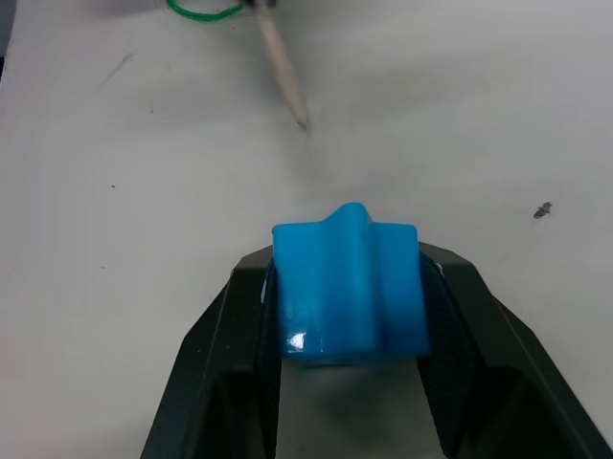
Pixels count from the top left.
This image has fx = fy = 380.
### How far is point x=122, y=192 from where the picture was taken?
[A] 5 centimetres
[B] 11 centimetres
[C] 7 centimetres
B

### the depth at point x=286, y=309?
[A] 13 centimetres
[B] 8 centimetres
B

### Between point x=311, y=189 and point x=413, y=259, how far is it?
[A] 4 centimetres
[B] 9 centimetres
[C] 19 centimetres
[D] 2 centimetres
A

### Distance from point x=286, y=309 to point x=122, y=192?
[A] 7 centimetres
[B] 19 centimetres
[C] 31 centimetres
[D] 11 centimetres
A

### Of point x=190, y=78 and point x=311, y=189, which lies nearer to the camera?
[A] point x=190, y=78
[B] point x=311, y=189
B

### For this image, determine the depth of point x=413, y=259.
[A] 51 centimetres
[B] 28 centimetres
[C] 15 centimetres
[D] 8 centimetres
D

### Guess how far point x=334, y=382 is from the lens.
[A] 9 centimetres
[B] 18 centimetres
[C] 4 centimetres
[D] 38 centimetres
A

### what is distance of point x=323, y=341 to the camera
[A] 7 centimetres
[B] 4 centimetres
A

